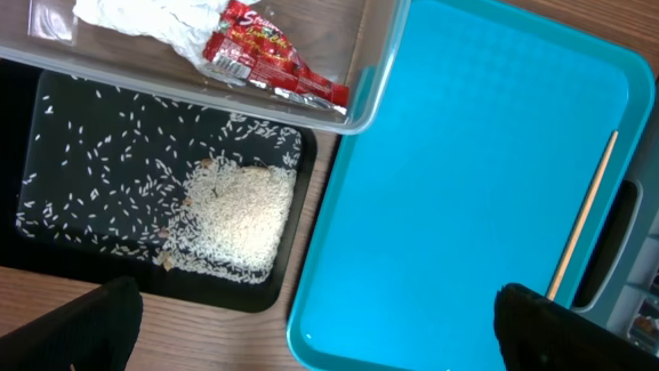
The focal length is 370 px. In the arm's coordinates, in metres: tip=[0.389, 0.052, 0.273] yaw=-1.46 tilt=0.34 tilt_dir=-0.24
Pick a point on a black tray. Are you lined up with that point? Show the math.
Black tray: at (10, 250)
Where the gripper would land: (285, 162)
Error right in the image ≈ -0.259 m
Error up in the image ≈ -0.084 m
Image right, in the arm's axes = (cos(yaw), sin(yaw)) = (cos(-1.46), sin(-1.46)) = (0.111, -0.994)
Image up, in the arm's axes = (-sin(yaw), cos(yaw)) = (0.994, 0.111)
Move = error right · image right + error up · image up = -0.259 · (0.111, -0.994) + (-0.084) · (0.994, 0.111) = (-0.112, 0.248) m
New position = tip + move = (0.389, 0.052) + (-0.112, 0.248) = (0.277, 0.300) m
Distance to move = √((-0.112)² + 0.248²) = 0.272 m
Lined up (within 0.02 m)? 0.272 ≥ 0.02, so no
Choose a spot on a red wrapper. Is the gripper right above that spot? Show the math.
Red wrapper: at (251, 51)
Where the gripper would land: (285, 162)
Error right in the image ≈ -0.030 m
Error up in the image ≈ 0.100 m
Image right, in the arm's axes = (cos(yaw), sin(yaw)) = (cos(-1.46), sin(-1.46)) = (0.111, -0.994)
Image up, in the arm's axes = (-sin(yaw), cos(yaw)) = (0.994, 0.111)
Move = error right · image right + error up · image up = -0.030 · (0.111, -0.994) + 0.100 · (0.994, 0.111) = (0.096, 0.041) m
New position = tip + move = (0.389, 0.052) + (0.096, 0.041) = (0.485, 0.093) m
Distance to move = √(0.096² + 0.041²) = 0.104 m
Lined up (within 0.02 m)? 0.104 ≥ 0.02, so no
